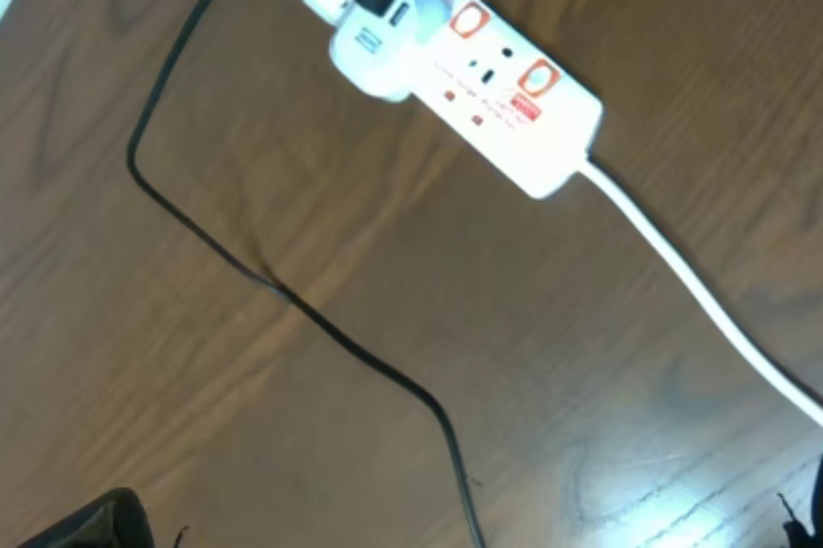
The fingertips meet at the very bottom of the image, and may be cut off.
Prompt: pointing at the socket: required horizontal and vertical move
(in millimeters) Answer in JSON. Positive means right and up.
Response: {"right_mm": 16, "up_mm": 19}

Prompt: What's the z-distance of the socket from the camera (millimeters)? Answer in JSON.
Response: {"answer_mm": 379}

